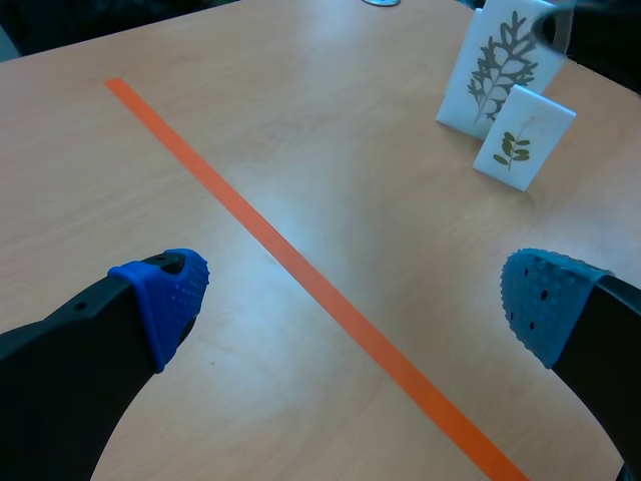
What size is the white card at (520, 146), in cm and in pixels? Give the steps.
Actual span ≈ 9.0 cm
Endpoints: (502, 181), (546, 98)
Span in pixels = √((546 − 502)² + (181 − 98)²) = 94 px
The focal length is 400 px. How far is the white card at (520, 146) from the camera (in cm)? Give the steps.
Distance = focal length × actual span ÷ span in pixels = 400 × 9.0 ÷ 94 = 38.3 cm
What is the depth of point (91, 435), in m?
0.07
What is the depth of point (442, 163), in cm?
41.9
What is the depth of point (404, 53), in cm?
54.0
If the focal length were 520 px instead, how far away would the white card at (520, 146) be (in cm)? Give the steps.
Distance = focal length × actual span ÷ span in pixels = 520 × 9.0 ÷ 94 = 49.8 cm
